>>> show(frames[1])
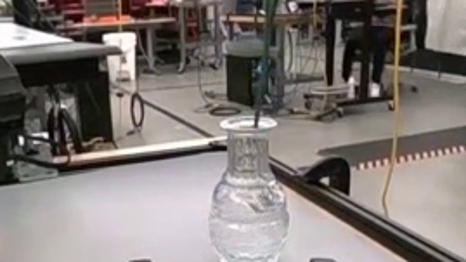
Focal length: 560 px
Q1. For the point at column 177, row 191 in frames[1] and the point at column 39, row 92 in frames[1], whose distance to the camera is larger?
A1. the point at column 39, row 92 in frames[1]

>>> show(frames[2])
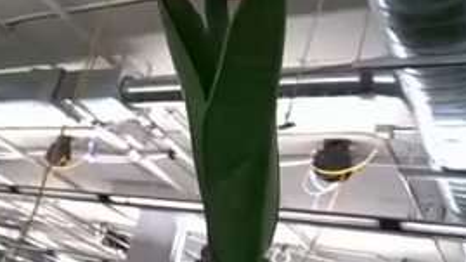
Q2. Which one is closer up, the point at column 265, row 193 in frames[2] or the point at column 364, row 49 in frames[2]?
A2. the point at column 265, row 193 in frames[2]

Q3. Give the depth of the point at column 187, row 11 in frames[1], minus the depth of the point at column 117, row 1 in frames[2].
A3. 222.2 cm

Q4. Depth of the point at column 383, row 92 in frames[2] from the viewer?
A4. 322.3 cm

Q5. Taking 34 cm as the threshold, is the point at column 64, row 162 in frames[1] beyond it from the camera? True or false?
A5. true

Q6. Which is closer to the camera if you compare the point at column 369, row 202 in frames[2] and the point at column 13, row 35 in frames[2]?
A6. the point at column 13, row 35 in frames[2]

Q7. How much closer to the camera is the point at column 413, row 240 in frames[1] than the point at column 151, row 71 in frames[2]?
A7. 355.3 cm

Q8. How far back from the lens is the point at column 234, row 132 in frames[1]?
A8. 48.4 cm

